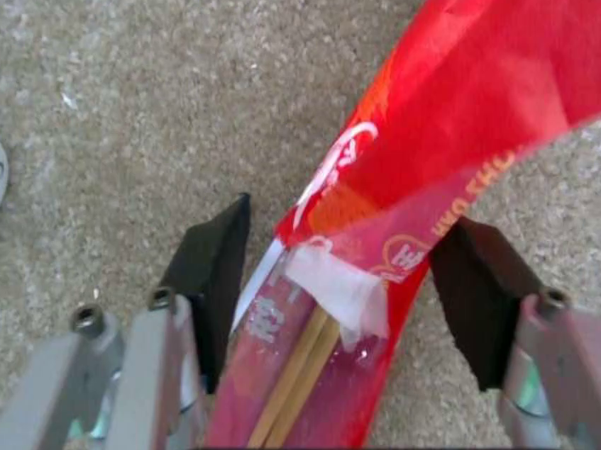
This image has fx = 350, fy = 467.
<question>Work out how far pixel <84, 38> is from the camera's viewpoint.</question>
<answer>roughly 5.4 in</answer>
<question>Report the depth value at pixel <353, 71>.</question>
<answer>roughly 5.4 in</answer>
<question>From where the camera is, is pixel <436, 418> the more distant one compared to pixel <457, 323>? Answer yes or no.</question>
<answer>yes</answer>
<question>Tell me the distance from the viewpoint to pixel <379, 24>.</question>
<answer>roughly 5.4 in</answer>
